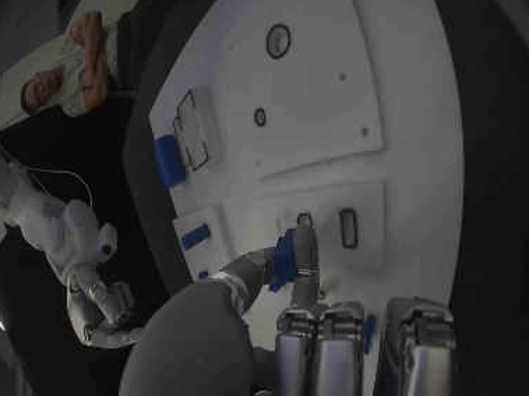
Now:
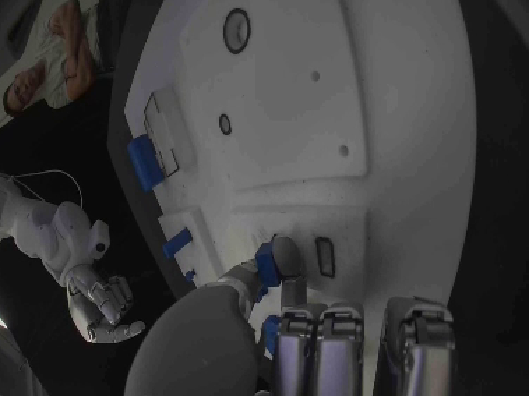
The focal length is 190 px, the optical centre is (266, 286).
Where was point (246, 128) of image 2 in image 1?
[280, 119]
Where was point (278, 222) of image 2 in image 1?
[304, 201]
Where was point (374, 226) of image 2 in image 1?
[390, 196]
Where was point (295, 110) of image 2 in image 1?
[325, 102]
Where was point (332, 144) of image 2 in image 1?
[355, 127]
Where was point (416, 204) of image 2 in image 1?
[422, 172]
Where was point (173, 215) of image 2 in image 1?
[190, 214]
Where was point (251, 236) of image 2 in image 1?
[276, 220]
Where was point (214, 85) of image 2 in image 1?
[252, 84]
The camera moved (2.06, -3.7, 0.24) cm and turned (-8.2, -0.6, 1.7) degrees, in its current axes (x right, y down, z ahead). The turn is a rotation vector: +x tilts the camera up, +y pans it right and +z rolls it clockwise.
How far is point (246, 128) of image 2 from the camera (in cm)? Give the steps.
Same point in image 1: (280, 119)
Lens distortion: too large to triangulate
Depth ≈ 10.1 cm
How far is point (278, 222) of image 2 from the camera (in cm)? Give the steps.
Same point in image 1: (304, 201)
Lens distortion: too large to triangulate
Depth ≈ 12.6 cm
